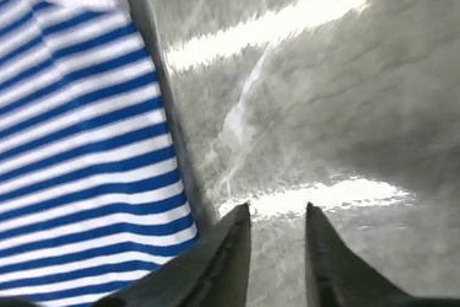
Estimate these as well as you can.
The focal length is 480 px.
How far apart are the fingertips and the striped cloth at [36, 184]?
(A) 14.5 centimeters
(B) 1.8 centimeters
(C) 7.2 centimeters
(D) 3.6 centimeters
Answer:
A
